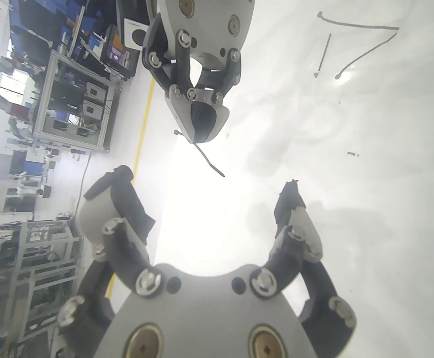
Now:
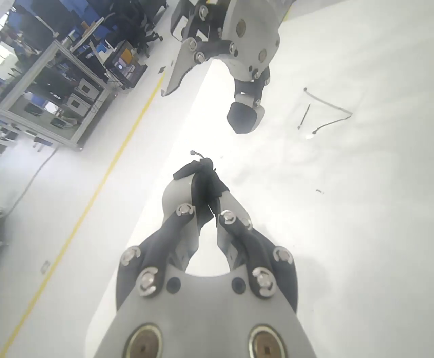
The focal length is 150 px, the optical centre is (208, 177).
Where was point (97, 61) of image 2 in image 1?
[94, 59]
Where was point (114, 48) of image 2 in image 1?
[104, 38]
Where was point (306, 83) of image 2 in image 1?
[322, 5]
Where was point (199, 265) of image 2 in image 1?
[224, 250]
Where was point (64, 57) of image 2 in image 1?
[65, 65]
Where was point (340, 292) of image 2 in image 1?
[385, 271]
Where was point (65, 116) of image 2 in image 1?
[86, 123]
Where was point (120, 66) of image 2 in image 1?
[115, 57]
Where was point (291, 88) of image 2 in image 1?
[301, 20]
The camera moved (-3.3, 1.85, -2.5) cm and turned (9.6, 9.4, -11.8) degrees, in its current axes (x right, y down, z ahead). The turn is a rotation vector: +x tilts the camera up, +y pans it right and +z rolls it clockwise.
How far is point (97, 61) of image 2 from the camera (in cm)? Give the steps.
Same point in image 1: (94, 59)
Lens distortion: small
Without the rotation = (94, 59) rotated by (-9.6, -9.4, 11.8) degrees = (94, 61)
Parallax in x = 94 − 97 = -3 px, too small to triangulate
Depth ≈ 236.4 cm
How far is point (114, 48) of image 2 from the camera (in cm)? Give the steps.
Same point in image 1: (104, 38)
Lens distortion: small
Without the rotation = (104, 38) rotated by (-9.6, -9.4, 11.8) degrees = (111, 48)
Parallax in x = 111 − 114 = -3 px, too small to triangulate
Depth ≈ 240.4 cm
